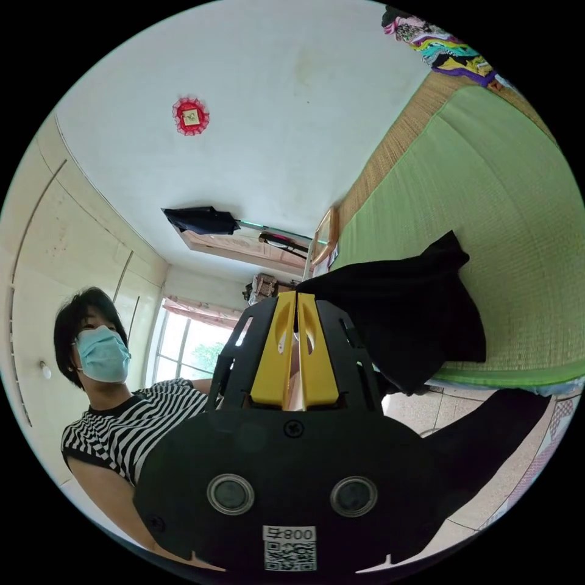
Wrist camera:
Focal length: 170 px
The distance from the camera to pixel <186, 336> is 457.7 centimeters.
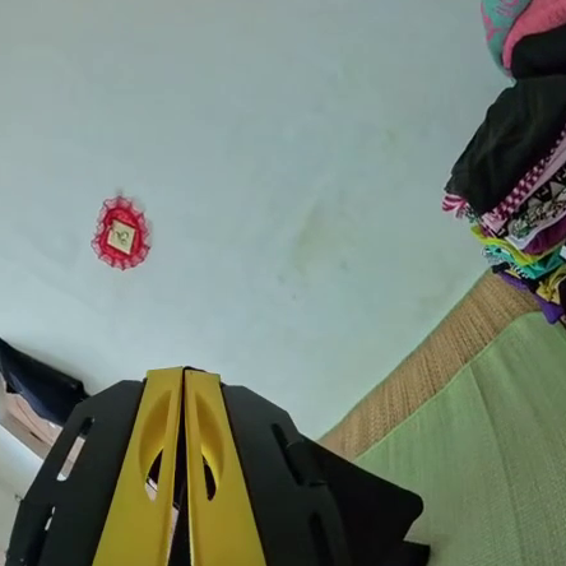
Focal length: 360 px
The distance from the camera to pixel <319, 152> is 124.6 centimeters.
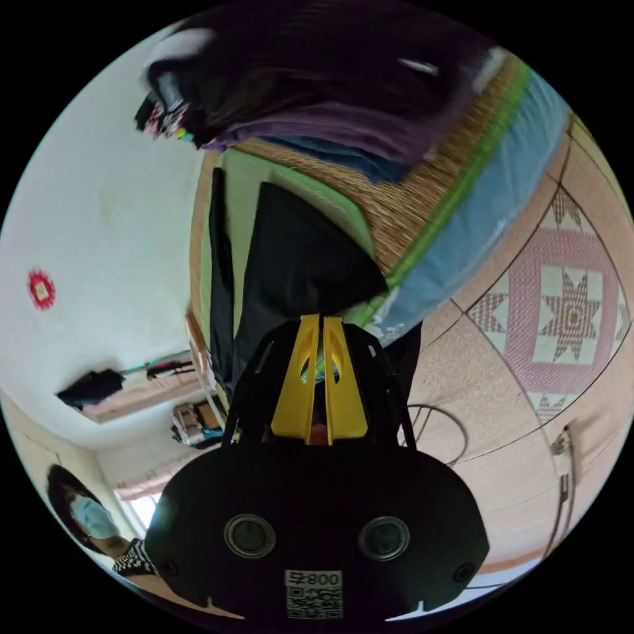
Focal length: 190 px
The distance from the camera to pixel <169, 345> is 161.1 centimeters.
